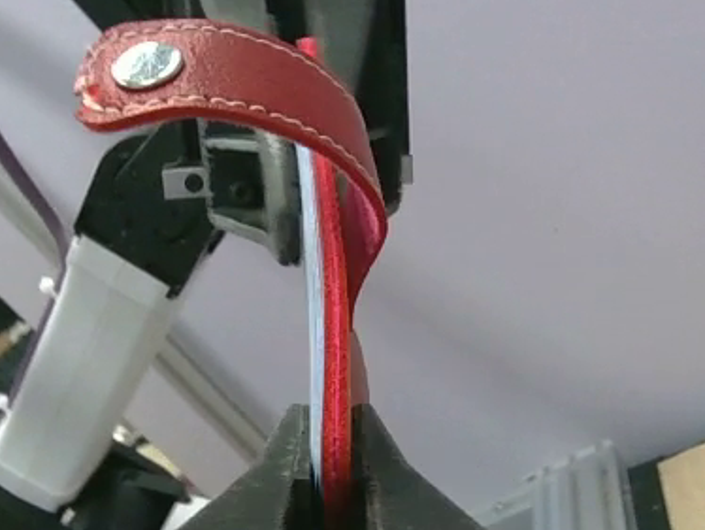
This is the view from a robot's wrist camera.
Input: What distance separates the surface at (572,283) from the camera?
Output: It's about 25.5 in away.
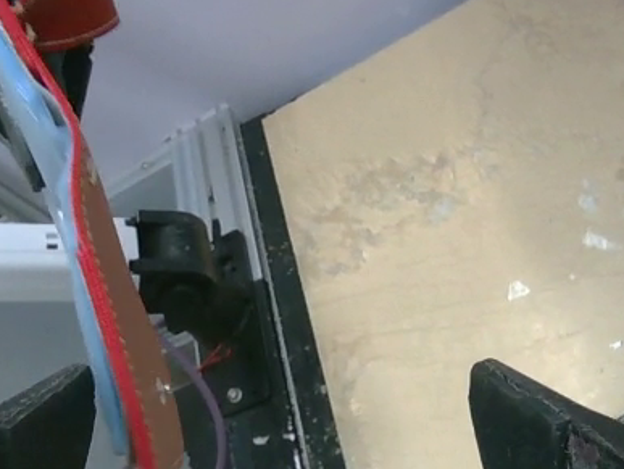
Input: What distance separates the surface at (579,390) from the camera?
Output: It's about 17.9 in away.
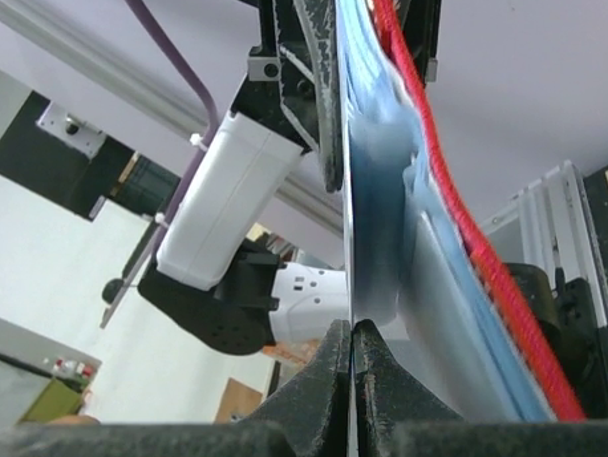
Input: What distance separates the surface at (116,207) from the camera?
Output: It's about 123.9 in away.
